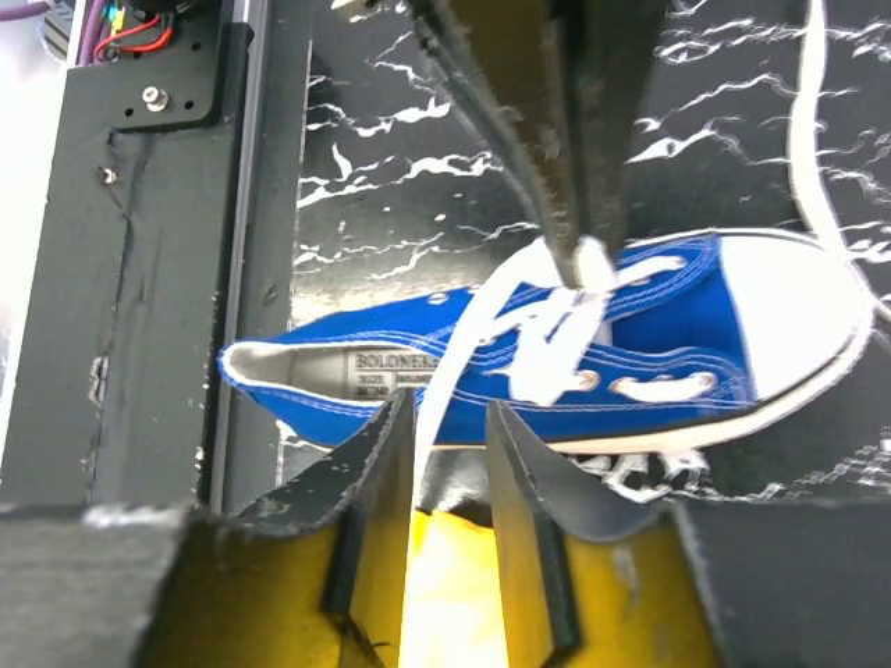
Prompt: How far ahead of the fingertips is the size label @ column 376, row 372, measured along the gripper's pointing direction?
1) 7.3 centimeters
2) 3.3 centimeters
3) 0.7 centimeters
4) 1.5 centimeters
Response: 1

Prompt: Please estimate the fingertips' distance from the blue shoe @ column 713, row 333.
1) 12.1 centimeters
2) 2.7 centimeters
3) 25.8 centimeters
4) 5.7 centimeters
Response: 1

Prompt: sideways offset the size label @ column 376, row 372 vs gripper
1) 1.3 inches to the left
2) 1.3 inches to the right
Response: 1

